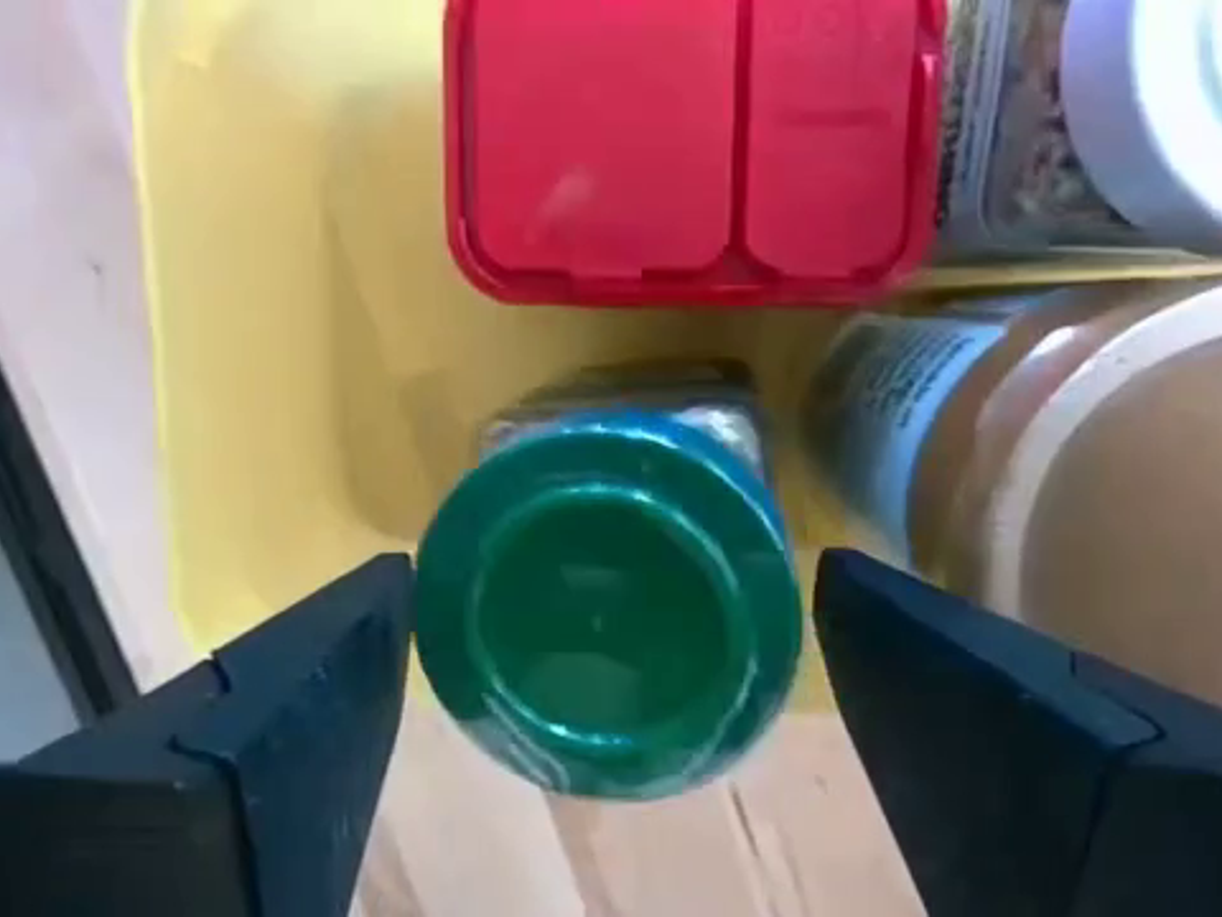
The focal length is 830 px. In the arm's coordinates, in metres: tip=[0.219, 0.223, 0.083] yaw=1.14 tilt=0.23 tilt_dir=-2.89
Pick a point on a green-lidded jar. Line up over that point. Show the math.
Green-lidded jar: at (607, 612)
Spot straight below the gripper: (634, 590)
Gap right in the image ≈ -0.003 m
Gap up in the image ≈ 0.002 m
Image right, in the arm's axes = (cos(yaw), sin(yaw)) = (cos(1.14), sin(1.14)) = (0.418, 0.909)
Image up, in the arm's axes = (-sin(yaw), cos(yaw)) = (-0.909, 0.418)
Move = gap right × image right + gap up × image up = -0.003 × (0.418, 0.909) + 0.002 × (-0.909, 0.418) = (-0.003, -0.002) m
Target = tip + move = (0.219, 0.223) + (-0.003, -0.002) = (0.216, 0.221) m
Length of the move = √((-0.003)² + (-0.002)²) = 0.004 m
Lined up already (within 0.02 m)? 0.004 < 0.02, so yes
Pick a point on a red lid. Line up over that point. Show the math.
Red lid: at (693, 141)
Spot straight below the gripper: (634, 590)
Gap right in the image ≈ 0.006 m
Gap up in the image ≈ 0.059 m
Image right, in the arm's axes = (cos(yaw), sin(yaw)) = (cos(1.14), sin(1.14)) = (0.418, 0.909)
Image up, in the arm's axes = (-sin(yaw), cos(yaw)) = (-0.909, 0.418)
Move = gap right × image right + gap up × image up = 0.006 × (0.418, 0.909) + 0.059 × (-0.909, 0.418) = (-0.051, 0.030) m
Target = tip + move = (0.219, 0.223) + (-0.051, 0.030) = (0.168, 0.253) m
Length of the move = √((-0.051)² + 0.030²) = 0.059 m
Lined up already (within 0.02 m)? 0.059 ≥ 0.02, so no
